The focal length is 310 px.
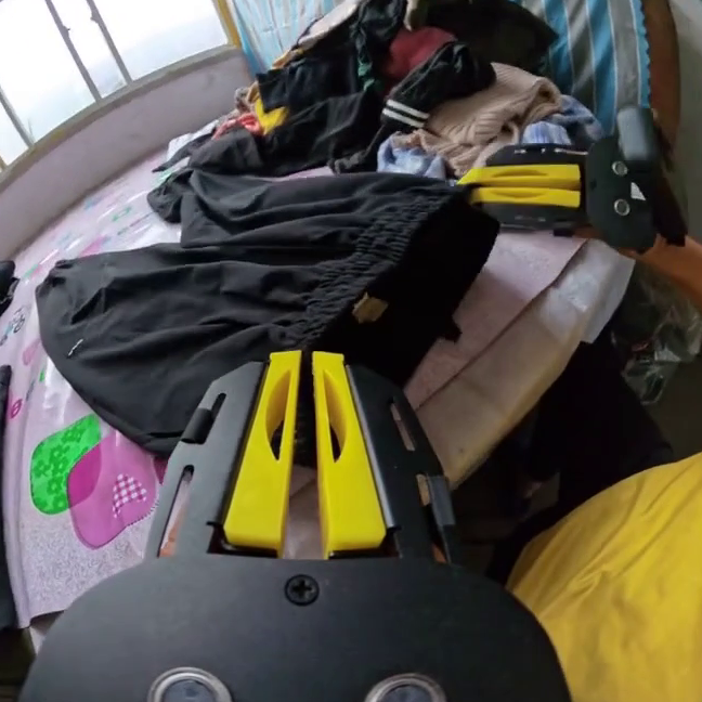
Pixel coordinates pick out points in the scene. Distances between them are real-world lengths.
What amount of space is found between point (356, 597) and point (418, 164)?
60.6 centimetres

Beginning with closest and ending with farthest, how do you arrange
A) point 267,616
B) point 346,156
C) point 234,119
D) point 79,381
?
point 267,616, point 79,381, point 346,156, point 234,119

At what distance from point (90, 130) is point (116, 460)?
241.7 cm

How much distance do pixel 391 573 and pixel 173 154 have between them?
1877 millimetres

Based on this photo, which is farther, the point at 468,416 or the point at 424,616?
the point at 468,416

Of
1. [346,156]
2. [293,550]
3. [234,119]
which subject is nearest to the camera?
[293,550]

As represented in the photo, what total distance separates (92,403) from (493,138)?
83.2cm

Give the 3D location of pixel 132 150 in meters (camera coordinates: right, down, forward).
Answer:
(-1.497, -1.499, 1.547)

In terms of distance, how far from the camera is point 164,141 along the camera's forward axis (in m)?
1.660

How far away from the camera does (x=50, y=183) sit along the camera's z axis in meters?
1.251

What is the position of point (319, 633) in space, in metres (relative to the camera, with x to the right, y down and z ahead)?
(-0.003, 0.049, 0.039)

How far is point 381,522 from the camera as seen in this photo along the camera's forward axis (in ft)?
0.217

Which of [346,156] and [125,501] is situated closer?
[125,501]

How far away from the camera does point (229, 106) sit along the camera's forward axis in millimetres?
1779

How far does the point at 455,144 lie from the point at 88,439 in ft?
2.617

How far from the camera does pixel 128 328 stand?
42.2cm

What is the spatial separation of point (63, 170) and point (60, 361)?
2.111 meters

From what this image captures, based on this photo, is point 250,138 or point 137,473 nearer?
point 137,473

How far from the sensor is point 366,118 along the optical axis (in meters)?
0.642

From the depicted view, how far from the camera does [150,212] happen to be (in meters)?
0.804

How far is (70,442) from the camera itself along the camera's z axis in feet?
1.026

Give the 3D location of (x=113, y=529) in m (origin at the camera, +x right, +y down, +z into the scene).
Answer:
(-0.257, 0.203, 0.235)

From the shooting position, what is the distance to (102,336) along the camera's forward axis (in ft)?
1.387
